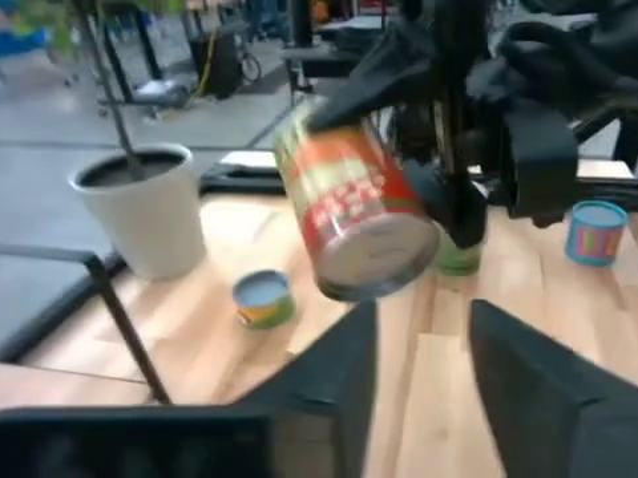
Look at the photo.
1. I want to know how far the blue-topped can at (x=598, y=217) is from the camera.
526 millimetres from the camera.
2. What is the real-world size of the blue-topped can at (x=598, y=217) at its longest?
That's around 84 millimetres.
